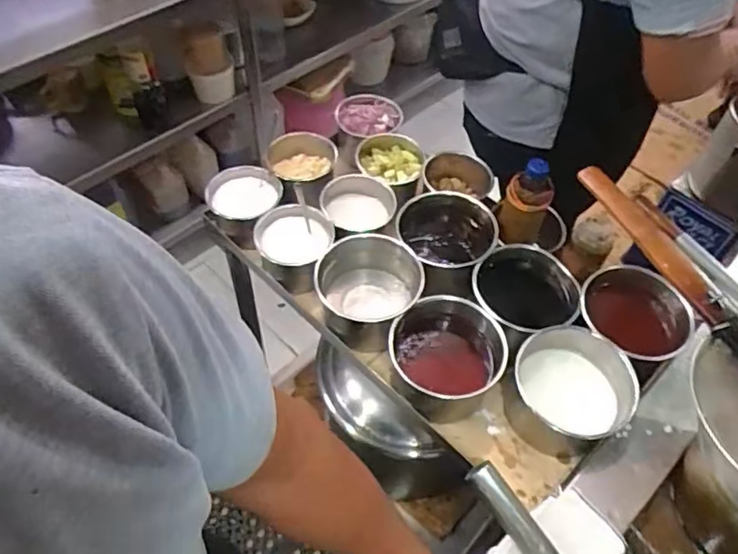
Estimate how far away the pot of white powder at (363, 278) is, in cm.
89.1
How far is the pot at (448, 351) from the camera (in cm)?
83.2
